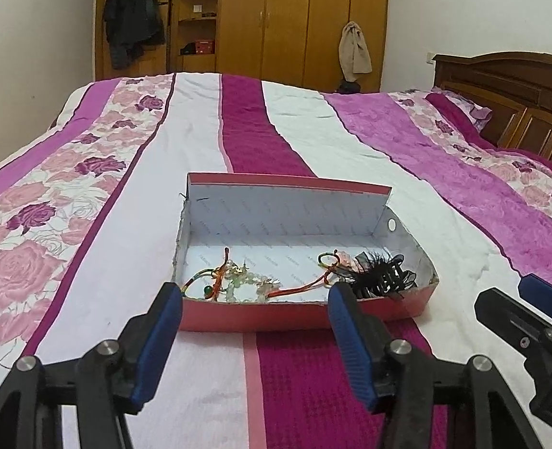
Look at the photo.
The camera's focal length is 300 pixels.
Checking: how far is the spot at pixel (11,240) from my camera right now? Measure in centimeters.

28.7

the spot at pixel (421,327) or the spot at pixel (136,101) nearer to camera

spot at pixel (421,327)

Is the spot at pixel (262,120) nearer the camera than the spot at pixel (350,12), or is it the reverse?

spot at pixel (262,120)

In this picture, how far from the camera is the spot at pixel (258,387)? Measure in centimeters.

21.0

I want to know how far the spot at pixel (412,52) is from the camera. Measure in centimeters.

197.4

